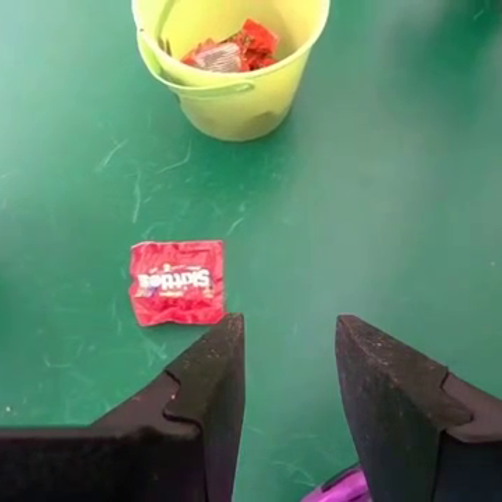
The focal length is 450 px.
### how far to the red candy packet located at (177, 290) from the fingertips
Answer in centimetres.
27.7 centimetres

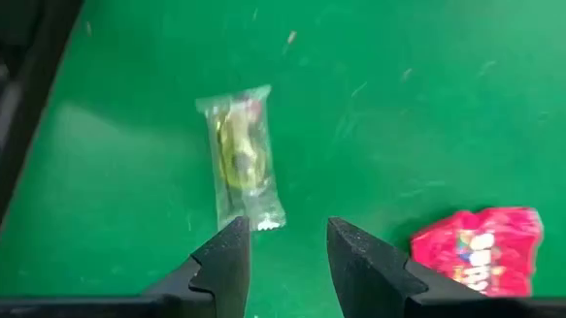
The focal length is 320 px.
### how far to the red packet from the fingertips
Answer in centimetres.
12.5 centimetres

